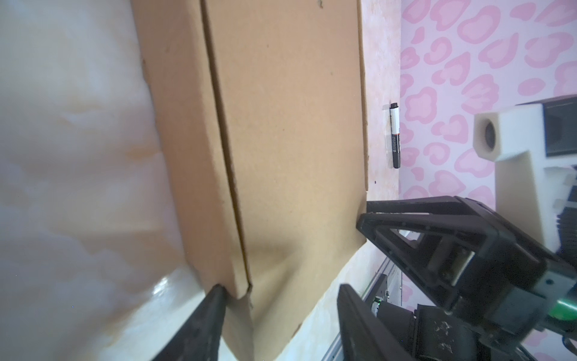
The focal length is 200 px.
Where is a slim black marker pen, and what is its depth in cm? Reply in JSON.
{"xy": [395, 127], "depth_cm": 46.4}
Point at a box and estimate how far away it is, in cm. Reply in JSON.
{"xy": [251, 68], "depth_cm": 7.8}
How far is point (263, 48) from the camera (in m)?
0.082
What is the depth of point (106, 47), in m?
0.085
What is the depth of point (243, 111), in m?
0.077
